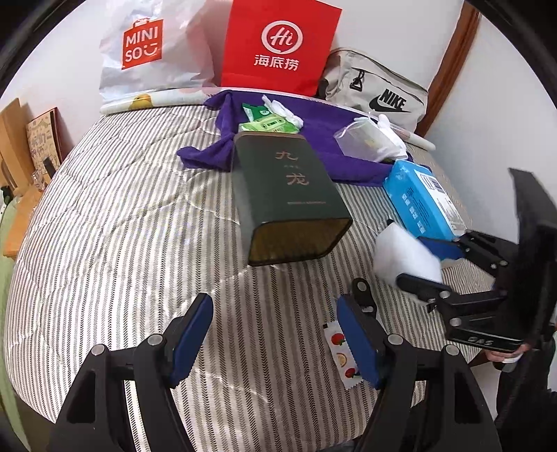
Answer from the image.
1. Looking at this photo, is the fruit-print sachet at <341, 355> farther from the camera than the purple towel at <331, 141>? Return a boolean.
false
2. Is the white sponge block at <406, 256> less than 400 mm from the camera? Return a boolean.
true
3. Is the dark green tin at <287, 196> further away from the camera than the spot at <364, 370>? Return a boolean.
true
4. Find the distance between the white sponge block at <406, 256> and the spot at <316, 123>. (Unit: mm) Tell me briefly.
Estimated: 318 mm.
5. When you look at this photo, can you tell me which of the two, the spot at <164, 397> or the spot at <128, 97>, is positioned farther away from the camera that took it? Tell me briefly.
Farther: the spot at <128, 97>
